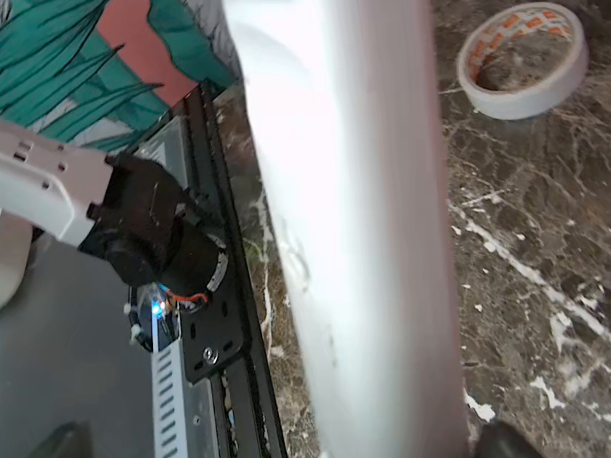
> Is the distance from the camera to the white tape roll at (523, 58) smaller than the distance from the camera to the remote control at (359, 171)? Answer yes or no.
no
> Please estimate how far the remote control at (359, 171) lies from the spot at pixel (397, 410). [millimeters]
43 millimeters
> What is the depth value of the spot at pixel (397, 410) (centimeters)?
8.9 centimeters
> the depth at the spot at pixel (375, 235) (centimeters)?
7.2 centimeters
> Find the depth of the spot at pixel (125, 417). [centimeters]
48.9 centimeters
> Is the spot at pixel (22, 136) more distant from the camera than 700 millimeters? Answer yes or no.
no
